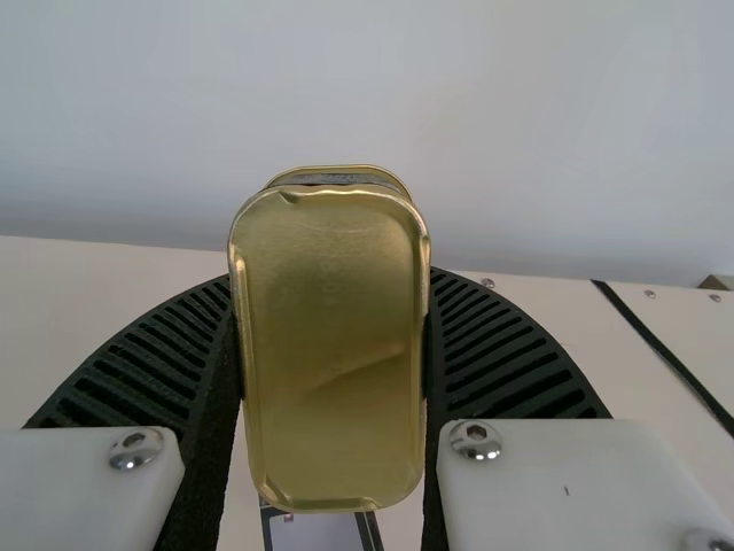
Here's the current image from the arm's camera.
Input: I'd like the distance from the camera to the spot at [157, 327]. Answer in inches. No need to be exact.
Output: Estimated at 4 in.
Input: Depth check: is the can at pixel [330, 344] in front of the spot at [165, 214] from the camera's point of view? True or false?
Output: True
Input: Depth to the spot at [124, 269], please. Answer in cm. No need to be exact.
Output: It's 33 cm away.
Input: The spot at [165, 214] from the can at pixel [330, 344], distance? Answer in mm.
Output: I get 331 mm.
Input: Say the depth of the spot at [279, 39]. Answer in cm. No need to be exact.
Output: About 33 cm from the camera.
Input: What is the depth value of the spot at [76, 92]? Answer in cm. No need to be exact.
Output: The spot at [76, 92] sits about 31 cm away.
